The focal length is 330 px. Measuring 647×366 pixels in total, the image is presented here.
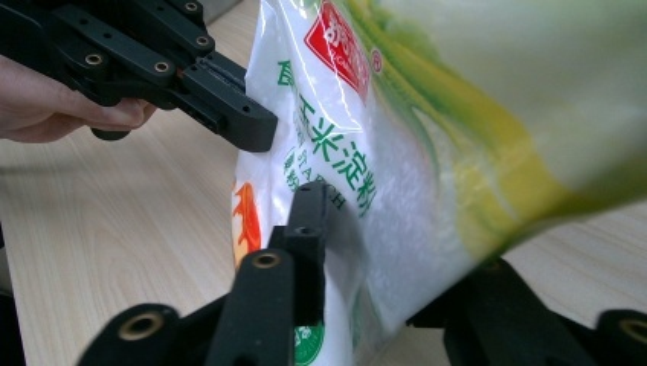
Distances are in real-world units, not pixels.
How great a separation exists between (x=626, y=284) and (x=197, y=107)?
0.656 feet

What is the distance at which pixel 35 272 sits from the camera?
24.8 cm

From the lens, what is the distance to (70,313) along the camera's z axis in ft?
0.712

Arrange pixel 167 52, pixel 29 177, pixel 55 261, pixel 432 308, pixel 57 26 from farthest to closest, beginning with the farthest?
pixel 29 177, pixel 55 261, pixel 167 52, pixel 57 26, pixel 432 308

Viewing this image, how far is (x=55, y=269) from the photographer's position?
0.244 meters

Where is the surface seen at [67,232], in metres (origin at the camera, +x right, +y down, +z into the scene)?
(-0.204, 0.040, 0.263)

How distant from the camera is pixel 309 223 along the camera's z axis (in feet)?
0.255

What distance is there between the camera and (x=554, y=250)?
0.517 feet

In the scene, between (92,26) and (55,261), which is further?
(55,261)

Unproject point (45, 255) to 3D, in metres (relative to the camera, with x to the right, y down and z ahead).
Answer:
(-0.216, 0.056, 0.256)

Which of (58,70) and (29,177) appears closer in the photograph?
(58,70)

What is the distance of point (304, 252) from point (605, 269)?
0.152 m

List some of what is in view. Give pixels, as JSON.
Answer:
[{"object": "starch bag", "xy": [366, 176]}]

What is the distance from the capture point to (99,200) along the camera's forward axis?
0.274 metres

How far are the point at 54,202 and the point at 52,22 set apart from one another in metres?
0.223

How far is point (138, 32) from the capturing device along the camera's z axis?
0.518ft

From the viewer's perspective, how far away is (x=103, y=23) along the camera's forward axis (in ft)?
0.452

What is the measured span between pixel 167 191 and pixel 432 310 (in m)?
0.237
